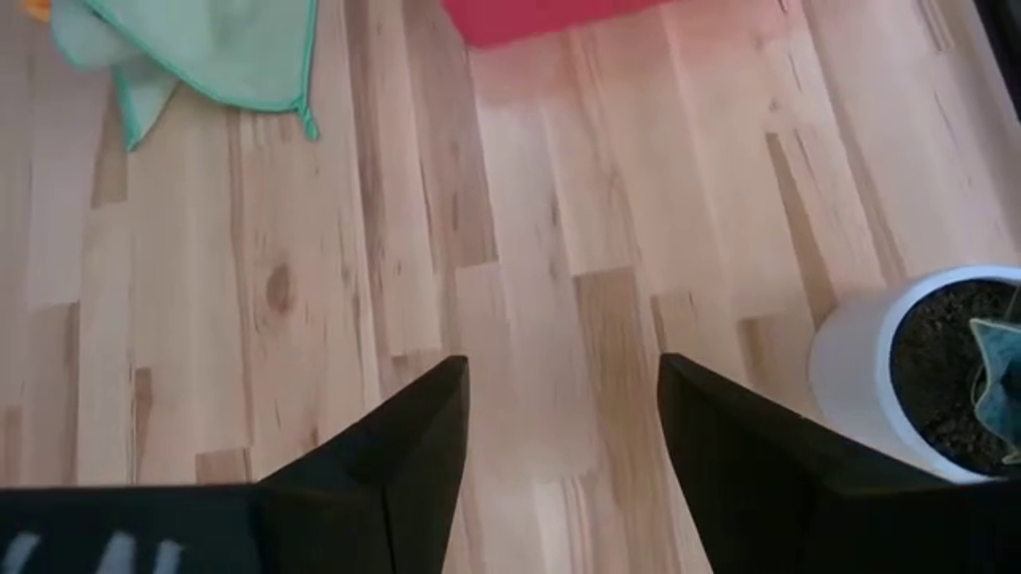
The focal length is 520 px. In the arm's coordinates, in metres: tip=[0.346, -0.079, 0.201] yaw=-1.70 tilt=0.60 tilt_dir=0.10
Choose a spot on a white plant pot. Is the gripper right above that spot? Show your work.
White plant pot: at (894, 375)
Going straight down, the gripper lands at: (590, 396)
Offset right in the picture: about 0.137 m
Offset up in the picture: about 0.008 m
Picture right, in the arm's axes = (cos(yaw), sin(yaw)) = (cos(-1.70), sin(-1.70)) = (-0.129, -0.992)
Picture up, in the arm's axes = (-sin(yaw), cos(yaw)) = (0.992, -0.129)
Move = offset right * picture right + offset up * picture up = 0.137 * (-0.129, -0.992) + 0.008 * (0.992, -0.129) = (-0.010, -0.137) m
New position = tip + move = (0.346, -0.079) + (-0.010, -0.137) = (0.336, -0.216) m
Length of the move = sqrt((-0.010)^2 + (-0.137)^2) = 0.137 m
Lined up (within 0.02 m)? 0.137 >= 0.02, so no
